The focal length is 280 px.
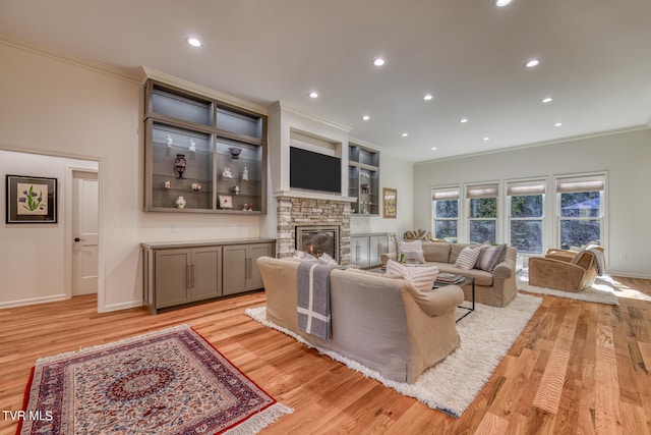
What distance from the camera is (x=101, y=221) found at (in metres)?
3.45

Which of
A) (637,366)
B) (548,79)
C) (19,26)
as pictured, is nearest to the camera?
(637,366)

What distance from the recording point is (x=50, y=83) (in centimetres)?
317

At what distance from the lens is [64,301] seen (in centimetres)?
394

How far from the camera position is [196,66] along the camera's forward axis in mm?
3410

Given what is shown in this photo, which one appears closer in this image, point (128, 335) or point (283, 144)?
point (128, 335)

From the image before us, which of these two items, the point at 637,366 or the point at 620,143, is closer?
the point at 637,366

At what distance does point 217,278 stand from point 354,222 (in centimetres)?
372

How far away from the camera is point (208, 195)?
4.29 metres

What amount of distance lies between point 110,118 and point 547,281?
6.85 metres

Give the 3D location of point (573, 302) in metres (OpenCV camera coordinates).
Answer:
(3.50, 1.19, 3.95)

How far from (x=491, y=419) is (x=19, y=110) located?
5.05 meters

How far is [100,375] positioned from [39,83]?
3.23m

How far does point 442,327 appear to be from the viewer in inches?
89.7

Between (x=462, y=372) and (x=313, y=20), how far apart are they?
3.24m

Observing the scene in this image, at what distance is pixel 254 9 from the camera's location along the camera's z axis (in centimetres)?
246

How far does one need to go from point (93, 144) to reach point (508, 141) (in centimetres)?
766

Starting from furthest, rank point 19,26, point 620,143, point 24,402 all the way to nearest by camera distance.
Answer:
point 620,143 > point 19,26 > point 24,402

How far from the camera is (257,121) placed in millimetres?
4801

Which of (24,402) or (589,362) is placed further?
(589,362)

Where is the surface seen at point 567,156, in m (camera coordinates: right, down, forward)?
(5.36, -1.35, 6.20)

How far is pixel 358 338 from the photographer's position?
7.30 ft

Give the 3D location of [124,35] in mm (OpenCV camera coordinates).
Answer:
(-2032, -1842, 2826)
